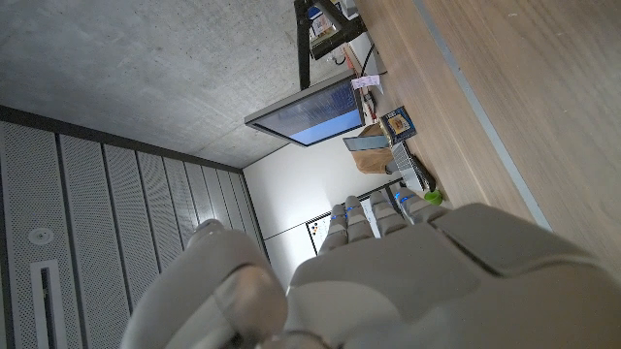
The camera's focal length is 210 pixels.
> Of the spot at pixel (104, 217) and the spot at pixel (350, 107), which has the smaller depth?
spot at pixel (350, 107)
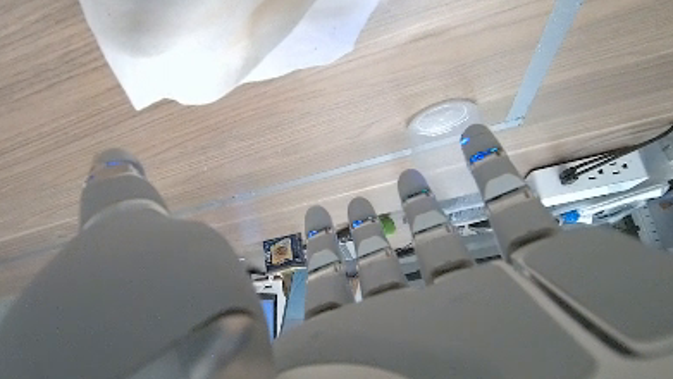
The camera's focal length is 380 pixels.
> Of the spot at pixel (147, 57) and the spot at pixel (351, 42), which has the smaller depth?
spot at pixel (147, 57)
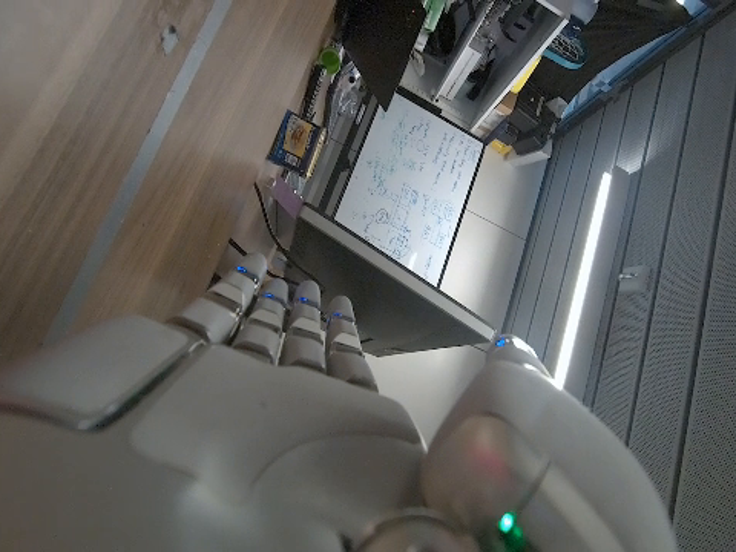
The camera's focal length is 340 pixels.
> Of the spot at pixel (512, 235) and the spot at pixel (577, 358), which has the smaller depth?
spot at pixel (577, 358)
